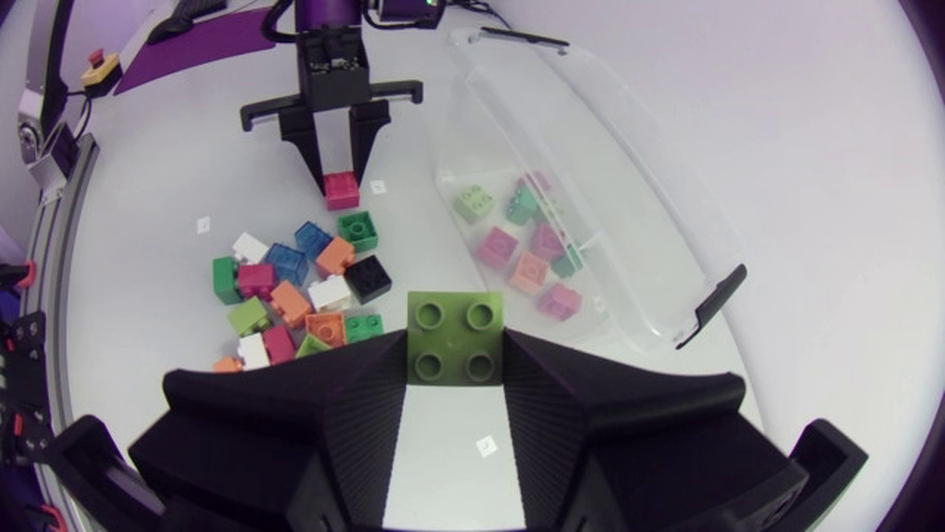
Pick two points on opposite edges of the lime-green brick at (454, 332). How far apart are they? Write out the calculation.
Physical size ≈ 2.9 cm
Endpoints: (454, 293), (454, 386)
Size in pixels = 386 - 293 = 93 px
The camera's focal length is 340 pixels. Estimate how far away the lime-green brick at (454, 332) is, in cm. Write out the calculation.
Depth = focal length * physical size / size in pixels = 340 * 2.9 / 93 = 10.6 cm
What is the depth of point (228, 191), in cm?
30.1
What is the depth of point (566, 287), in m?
0.206
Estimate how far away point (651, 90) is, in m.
0.478
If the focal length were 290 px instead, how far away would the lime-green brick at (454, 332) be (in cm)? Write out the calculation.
Depth = focal length * physical size / size in pixels = 290 * 2.9 / 93 = 9.0 cm
